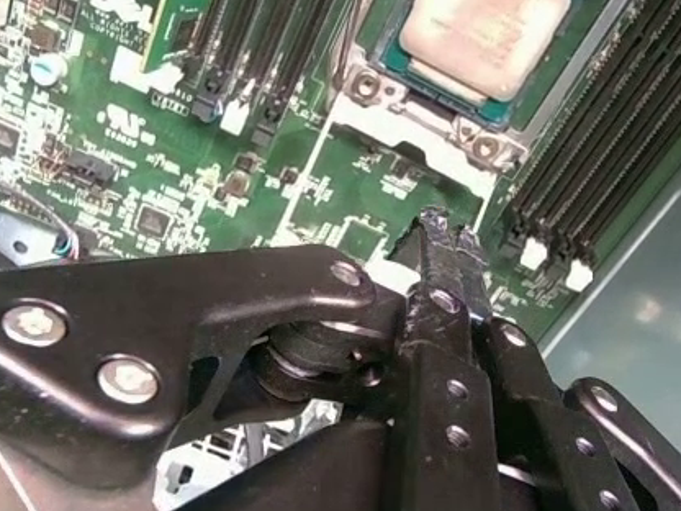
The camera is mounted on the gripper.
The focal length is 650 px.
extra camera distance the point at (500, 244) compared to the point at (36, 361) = 16.6 cm
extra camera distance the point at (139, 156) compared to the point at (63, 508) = 17.9 cm
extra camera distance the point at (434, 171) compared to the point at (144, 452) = 16.9 cm
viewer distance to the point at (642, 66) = 20.9 cm
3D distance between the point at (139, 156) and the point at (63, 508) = 19.4 cm
